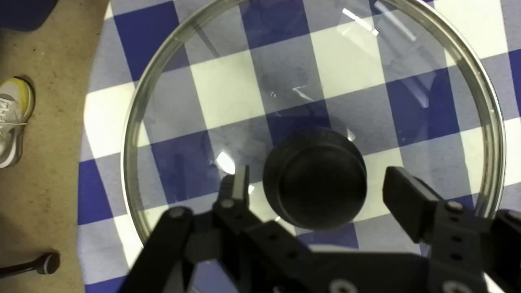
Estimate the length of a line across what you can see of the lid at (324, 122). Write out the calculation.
Physical size ≈ 24.4 cm
Opposite edges: (128, 114), (503, 130)
Size in pixels = √((503 - 128)² + (130 - 114)²) = 375 px
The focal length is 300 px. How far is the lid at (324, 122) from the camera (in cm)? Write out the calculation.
Distance from the camera = focal length · physical size / size in pixels = 300 · 24.4 / 375 = 19.5 cm
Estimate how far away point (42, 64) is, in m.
0.893
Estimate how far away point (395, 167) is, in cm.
15.7
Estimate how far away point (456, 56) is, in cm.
19.4
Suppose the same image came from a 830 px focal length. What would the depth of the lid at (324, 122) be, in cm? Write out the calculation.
Distance from the camera = focal length · physical size / size in pixels = 830 · 24.4 / 375 = 54.0 cm
